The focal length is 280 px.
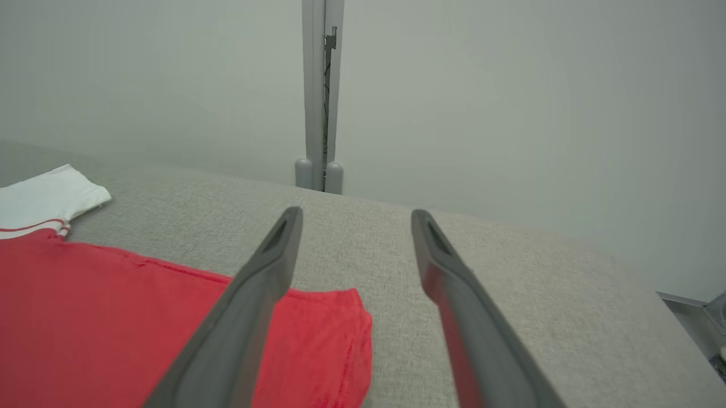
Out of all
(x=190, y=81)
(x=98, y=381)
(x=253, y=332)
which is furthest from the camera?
(x=190, y=81)

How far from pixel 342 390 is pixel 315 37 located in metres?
0.499

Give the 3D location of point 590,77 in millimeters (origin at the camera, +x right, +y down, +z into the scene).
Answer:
(368, -198, 426)

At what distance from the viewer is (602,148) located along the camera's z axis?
1.598ft

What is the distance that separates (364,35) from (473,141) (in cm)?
27.1

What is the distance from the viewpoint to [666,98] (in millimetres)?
420

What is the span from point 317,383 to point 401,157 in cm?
46.8

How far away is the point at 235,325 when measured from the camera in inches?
2.38

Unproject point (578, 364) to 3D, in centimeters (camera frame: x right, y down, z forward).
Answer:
(15.7, 11.8, 19.1)

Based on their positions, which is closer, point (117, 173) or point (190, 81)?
point (117, 173)

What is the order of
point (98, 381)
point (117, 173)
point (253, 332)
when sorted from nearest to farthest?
point (253, 332) → point (98, 381) → point (117, 173)

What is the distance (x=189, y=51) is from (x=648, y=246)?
104.1cm

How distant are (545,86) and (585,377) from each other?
43.5cm

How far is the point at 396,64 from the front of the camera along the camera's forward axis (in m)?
0.466

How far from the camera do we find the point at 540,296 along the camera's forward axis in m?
0.237

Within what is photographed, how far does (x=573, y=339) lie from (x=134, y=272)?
33.9cm

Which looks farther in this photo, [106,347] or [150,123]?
[150,123]

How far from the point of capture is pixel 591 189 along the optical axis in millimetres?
538

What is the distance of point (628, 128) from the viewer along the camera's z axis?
18.06 inches

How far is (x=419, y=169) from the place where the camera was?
1.895 ft

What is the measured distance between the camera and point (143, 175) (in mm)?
322

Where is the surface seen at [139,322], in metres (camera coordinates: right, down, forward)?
(-0.145, 0.080, 0.175)
